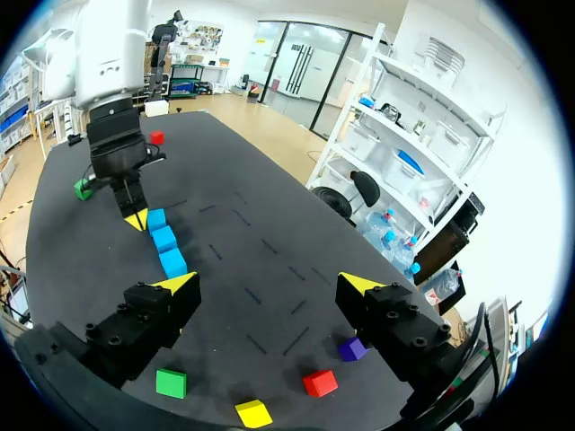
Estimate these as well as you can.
The spot at 274,90 has a depth from the camera of 329.5 centimeters.
The photo places the spot at 263,57 at a depth of 304.3 centimeters.
Relative to the camera, the spot at 305,143 is deeper than the spot at 264,244 by 242.5 centimeters.
Between the spot at 376,64 and the spot at 313,329, the one that comes first in depth is the spot at 313,329.
